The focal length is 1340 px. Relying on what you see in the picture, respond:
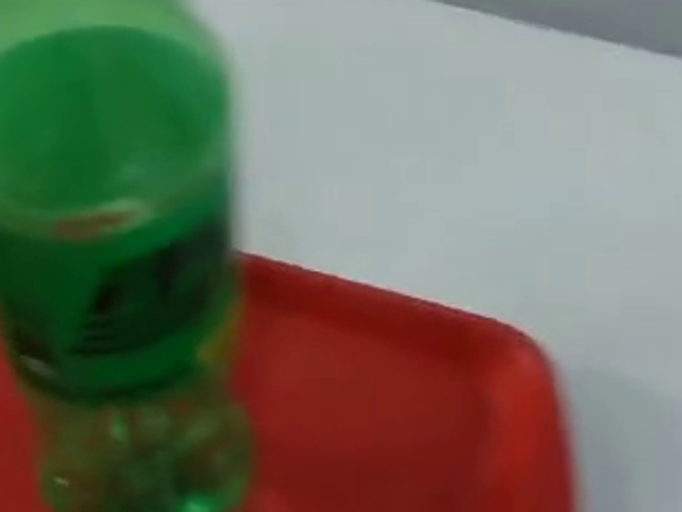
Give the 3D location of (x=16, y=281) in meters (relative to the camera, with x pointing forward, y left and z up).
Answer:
(0.277, 0.067, -0.005)

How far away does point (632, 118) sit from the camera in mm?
514

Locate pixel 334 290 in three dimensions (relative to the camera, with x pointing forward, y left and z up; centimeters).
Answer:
(44.1, 0.2, -1.1)

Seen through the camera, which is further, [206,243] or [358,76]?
[358,76]

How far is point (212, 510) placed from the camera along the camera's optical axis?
383mm

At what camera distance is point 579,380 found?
43.5 cm

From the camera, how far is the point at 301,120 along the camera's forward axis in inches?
20.05

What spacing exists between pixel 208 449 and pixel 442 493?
0.081 m

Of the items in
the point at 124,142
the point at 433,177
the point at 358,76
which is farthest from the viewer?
the point at 358,76

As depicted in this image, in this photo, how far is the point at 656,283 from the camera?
0.463 meters

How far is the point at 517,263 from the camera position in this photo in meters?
0.467

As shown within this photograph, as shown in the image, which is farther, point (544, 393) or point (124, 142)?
point (544, 393)

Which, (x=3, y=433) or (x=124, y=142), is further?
(x=3, y=433)

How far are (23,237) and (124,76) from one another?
40 millimetres

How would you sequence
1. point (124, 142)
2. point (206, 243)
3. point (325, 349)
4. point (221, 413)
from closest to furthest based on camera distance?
point (124, 142), point (206, 243), point (221, 413), point (325, 349)

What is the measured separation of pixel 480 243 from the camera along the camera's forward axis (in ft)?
1.548

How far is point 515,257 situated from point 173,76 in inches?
9.23

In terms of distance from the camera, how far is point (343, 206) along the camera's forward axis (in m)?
0.481

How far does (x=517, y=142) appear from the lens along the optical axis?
1.657 ft

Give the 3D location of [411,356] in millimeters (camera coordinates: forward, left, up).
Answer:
(436, -23, -33)

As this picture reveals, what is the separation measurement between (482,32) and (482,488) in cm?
21.3

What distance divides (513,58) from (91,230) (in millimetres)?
303

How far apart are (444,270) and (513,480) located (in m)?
0.091
